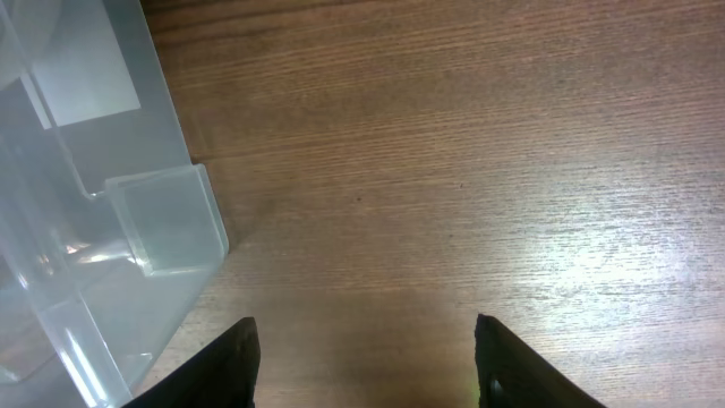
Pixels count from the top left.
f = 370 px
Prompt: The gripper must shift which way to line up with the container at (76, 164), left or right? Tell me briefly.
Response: From what I can see, left.

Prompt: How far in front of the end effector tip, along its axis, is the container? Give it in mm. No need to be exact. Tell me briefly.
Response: 160 millimetres or so.

